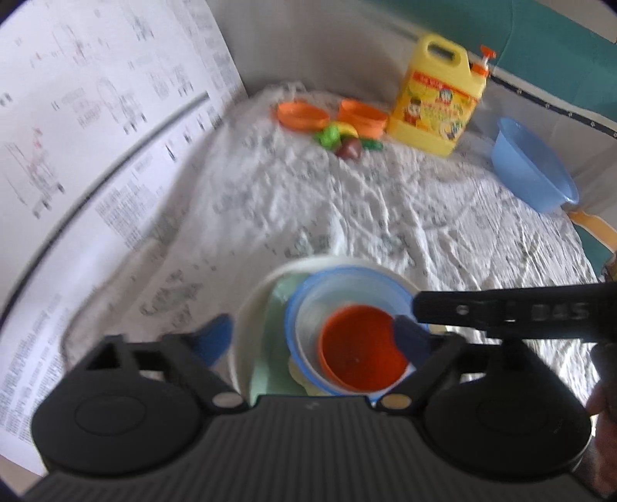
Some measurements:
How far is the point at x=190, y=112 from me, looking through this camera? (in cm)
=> 38.4 centimeters from the camera.
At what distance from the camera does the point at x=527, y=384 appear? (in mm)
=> The camera is 55 millimeters from the point at x=527, y=384.
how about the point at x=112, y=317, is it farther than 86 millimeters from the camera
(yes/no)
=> yes
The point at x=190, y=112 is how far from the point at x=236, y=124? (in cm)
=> Straight line: 8.5 centimeters.
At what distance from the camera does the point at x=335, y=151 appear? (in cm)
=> It's roughly 42.1 centimeters from the lens.
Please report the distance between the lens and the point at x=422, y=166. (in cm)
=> It's about 47.2 centimeters away.
